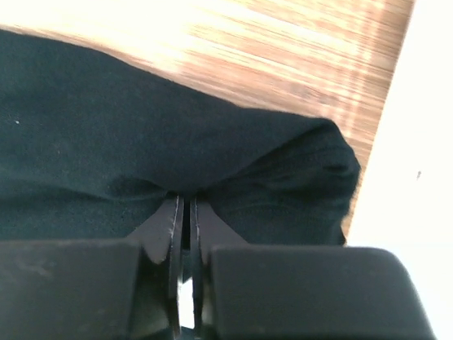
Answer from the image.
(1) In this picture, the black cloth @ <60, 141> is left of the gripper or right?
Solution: left
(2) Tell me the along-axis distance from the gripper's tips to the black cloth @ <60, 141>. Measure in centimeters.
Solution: 2 cm
